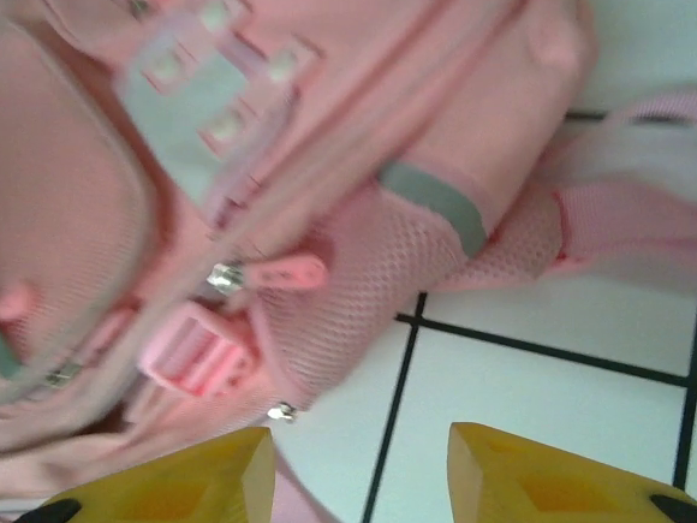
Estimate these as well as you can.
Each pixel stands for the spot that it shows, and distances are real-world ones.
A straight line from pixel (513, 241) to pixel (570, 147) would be 5.7 cm long.
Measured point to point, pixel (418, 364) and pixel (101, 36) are 23.5 cm apart.
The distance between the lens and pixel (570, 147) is 19.4 cm.
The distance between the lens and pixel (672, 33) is 19.5 cm.
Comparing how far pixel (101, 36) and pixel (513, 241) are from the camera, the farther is pixel (101, 36).
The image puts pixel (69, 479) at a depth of 18.8 cm.
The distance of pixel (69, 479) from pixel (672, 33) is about 30.5 cm.
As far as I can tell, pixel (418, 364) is 19.6 cm from the camera.
